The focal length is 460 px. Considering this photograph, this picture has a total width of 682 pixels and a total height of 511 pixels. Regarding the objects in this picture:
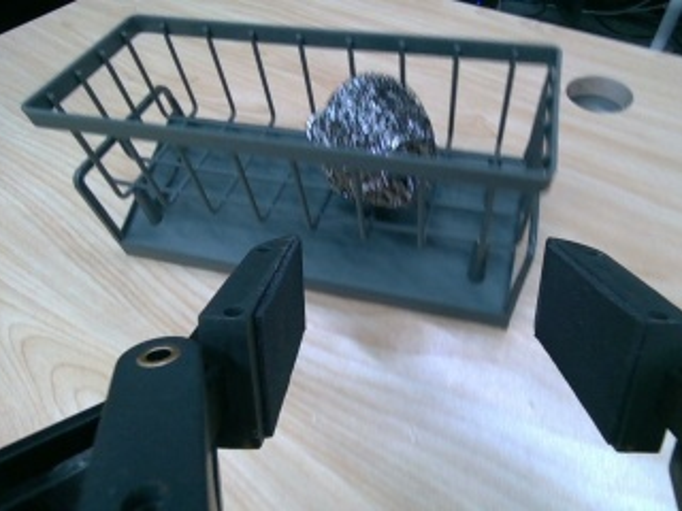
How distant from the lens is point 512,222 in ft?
0.789

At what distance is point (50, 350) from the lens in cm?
25.9

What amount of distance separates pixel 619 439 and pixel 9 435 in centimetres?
26.4

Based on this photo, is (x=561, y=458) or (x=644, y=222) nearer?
(x=561, y=458)

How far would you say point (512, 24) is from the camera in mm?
420

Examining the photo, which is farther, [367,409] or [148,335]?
[148,335]

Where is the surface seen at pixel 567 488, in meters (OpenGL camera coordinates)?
(0.094, -0.097, -0.183)

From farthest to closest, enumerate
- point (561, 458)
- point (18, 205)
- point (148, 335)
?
point (18, 205) → point (148, 335) → point (561, 458)

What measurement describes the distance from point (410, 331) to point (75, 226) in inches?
9.06

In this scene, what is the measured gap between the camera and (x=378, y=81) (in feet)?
0.699

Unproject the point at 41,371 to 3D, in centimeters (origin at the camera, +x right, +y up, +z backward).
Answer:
(-15.3, -6.0, -25.2)

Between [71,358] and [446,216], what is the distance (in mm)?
212

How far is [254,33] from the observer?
247mm

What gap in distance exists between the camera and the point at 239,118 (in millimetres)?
372

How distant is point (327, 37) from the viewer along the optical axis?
235 millimetres

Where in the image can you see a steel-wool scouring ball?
(371, 145)

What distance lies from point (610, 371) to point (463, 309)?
0.523 ft

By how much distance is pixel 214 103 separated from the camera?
0.390m
